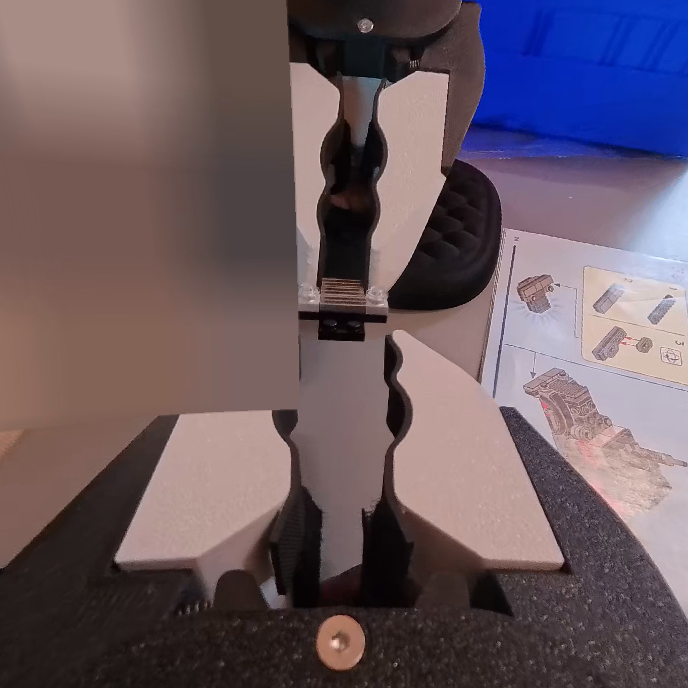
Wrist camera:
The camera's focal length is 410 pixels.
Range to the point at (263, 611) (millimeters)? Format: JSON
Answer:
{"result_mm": 52}
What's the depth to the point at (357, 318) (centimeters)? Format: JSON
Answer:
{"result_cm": 14.4}
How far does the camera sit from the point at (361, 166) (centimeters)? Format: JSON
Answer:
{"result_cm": 20.7}
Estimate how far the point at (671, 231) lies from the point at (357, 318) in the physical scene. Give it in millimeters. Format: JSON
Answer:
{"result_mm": 235}
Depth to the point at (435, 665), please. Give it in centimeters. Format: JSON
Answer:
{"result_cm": 4.6}
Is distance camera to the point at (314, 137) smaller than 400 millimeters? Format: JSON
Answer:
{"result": true}
